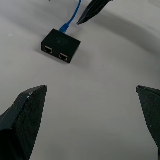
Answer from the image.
**Question:** Of the box at pixel 61,45 and the surface at 24,127, which sits deeper in the scene?
**Answer:** box at pixel 61,45

**Question:** Hey, which is nearer the camera, the surface at 156,102 or the surface at 108,38?
**Answer:** surface at 156,102

**Question:** Distance of the surface at 48,41 from the lens? Give it in cm. Number only.
**Answer:** 19.8

**Question:** What distance is there between the box at pixel 61,45 and the surface at 84,64? Give it in cm. Number only.
**Answer:** 4.7

**Question:** Is the distance from the camera to the surface at 155,98 smaller than the distance from the camera to the surface at 84,64?
**Answer:** Yep.

**Question:** How far into the scene is the surface at 28,121, counting from the camera? Give it in cm. Number only.
**Answer:** 6.6

**Question:** Estimate the distance that separates the surface at 156,102 and the surface at 24,127. Give it in cm. Number only.
**Answer:** 7.3

